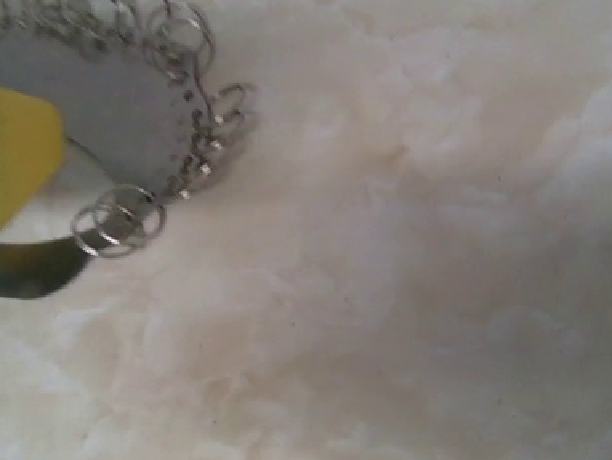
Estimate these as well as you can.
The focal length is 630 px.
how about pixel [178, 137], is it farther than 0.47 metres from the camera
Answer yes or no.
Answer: no
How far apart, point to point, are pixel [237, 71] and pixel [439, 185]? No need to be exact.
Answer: 0.09 metres
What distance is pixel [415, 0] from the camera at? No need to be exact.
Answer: 0.22 metres
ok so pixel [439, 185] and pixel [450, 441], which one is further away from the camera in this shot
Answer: pixel [439, 185]
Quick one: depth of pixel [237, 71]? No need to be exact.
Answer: 0.24 metres
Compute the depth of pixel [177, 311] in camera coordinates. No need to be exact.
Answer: 0.21 metres
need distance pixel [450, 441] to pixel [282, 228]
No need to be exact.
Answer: 0.09 metres
